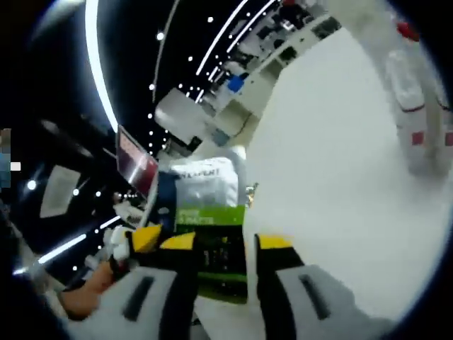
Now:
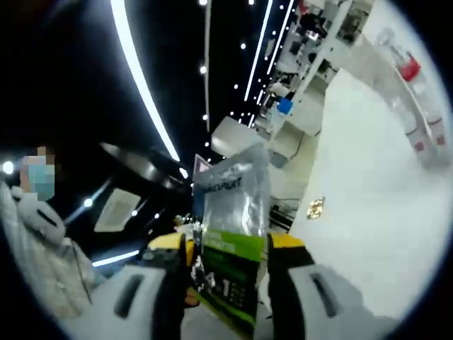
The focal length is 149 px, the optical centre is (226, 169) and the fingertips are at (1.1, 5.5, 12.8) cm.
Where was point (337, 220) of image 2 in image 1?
[273, 212]
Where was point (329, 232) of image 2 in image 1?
[261, 224]
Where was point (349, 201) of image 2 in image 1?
[290, 194]
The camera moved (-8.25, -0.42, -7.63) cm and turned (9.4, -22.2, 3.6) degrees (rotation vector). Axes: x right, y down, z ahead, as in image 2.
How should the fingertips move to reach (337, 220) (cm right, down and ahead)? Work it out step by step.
In image 1: (273, 212)
Lens distortion: too large to triangulate
Depth ≈ 23.9 cm
Right of the camera ≈ 23.7 cm
Down from the camera ≈ 11.1 cm
From the fingertips = (right, down, depth) - fingertips = (23.7, 11.1, 23.9) - (1.1, 5.5, 12.8) = (22.6, 5.6, 11.1) cm
Is that point where the fingertips would close? no
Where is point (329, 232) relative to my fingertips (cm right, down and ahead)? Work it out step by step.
In image 1: (261, 224)
Lens distortion: too large to triangulate
Depth ≈ 24.1 cm
Right of the camera ≈ 22.1 cm
Down from the camera ≈ 13.7 cm
From the fingertips = (right, down, depth) - fingertips = (22.1, 13.7, 24.1) - (1.1, 5.5, 12.8) = (21.0, 8.2, 11.3) cm
Is that point where the fingertips would close? no
